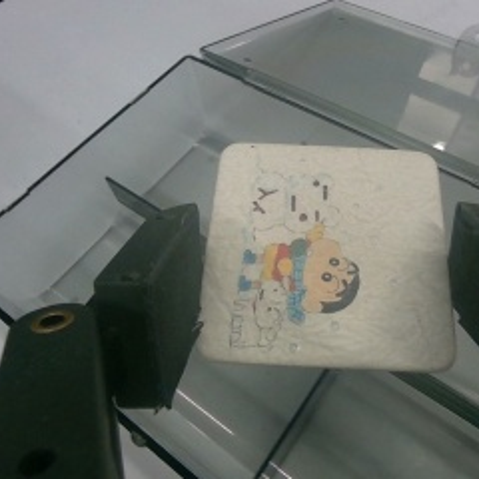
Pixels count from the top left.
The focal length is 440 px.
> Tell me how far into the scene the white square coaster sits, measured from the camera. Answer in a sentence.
I'd say 87 millimeters.
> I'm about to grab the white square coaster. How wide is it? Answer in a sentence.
My estimate is 50 millimeters.
